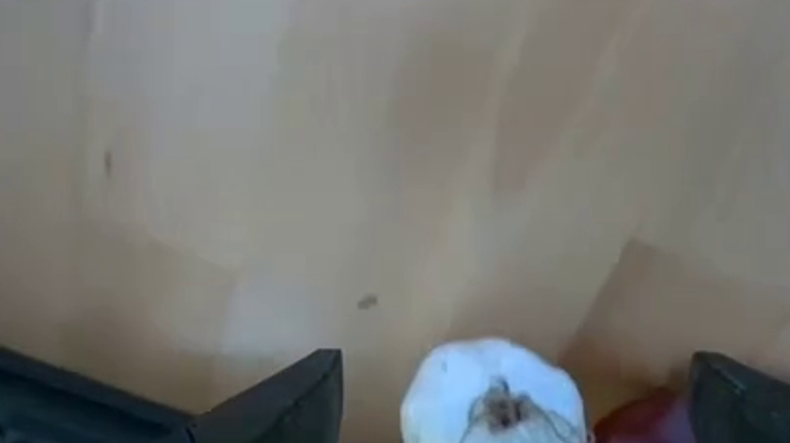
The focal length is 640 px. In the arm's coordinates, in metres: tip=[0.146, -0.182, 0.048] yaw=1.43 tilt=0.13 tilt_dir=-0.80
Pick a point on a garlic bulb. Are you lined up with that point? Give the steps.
Garlic bulb: pixel (493, 430)
Spot straight below the gripper: (496, 232)
Error right in the image ≈ 0.001 m
Error up in the image ≈ -0.035 m
Image right, in the arm's axes = (cos(yaw), sin(yaw)) = (cos(1.43), sin(1.43)) = (0.140, 0.990)
Image up, in the arm's axes = (-sin(yaw), cos(yaw)) = (-0.990, 0.140)
Move = error right × image right + error up × image up = 0.001 × (0.140, 0.990) + (-0.035) × (-0.990, 0.140) = (0.035, -0.004) m
Goal = tip + move = (0.146, -0.182) + (0.035, -0.004) = (0.181, -0.186) m
Length of the move = √(0.035² + (-0.004)²) = 0.035 m
Lined up (within 0.02 m)? 0.035 ≥ 0.02, so no
